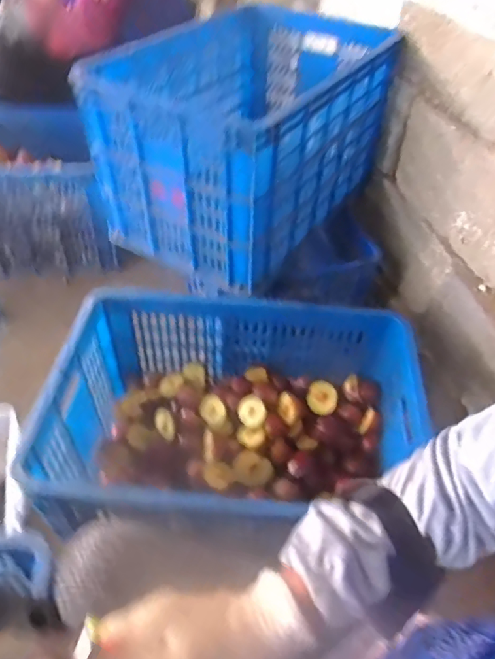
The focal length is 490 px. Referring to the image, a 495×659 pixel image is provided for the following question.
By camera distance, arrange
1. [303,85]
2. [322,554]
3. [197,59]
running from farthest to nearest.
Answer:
[303,85], [197,59], [322,554]

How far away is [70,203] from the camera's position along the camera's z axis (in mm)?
1189

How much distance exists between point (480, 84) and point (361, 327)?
421 mm

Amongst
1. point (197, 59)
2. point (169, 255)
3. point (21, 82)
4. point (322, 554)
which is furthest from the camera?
point (21, 82)

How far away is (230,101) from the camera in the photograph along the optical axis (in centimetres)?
108.0

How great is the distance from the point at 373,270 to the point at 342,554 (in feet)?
2.251

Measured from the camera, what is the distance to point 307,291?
3.192ft

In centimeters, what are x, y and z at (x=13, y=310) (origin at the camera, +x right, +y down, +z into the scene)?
(-57.2, -4.7, 119.5)

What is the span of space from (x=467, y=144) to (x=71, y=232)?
92.0 centimetres

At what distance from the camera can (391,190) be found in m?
1.054

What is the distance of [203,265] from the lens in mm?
858

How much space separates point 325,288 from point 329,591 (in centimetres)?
70.5

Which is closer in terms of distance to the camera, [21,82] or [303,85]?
[303,85]

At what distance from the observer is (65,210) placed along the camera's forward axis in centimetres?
120.1

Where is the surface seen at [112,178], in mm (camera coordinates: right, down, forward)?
(-237, -267, 863)

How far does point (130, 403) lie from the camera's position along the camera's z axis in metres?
0.923

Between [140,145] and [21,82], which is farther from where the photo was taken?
[21,82]

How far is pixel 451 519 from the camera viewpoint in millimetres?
343

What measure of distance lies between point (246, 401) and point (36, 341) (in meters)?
0.584

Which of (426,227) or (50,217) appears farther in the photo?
(50,217)

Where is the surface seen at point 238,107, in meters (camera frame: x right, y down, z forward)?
(-0.020, -0.495, 1.095)

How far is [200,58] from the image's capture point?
3.290 ft

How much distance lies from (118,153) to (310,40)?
53.2cm
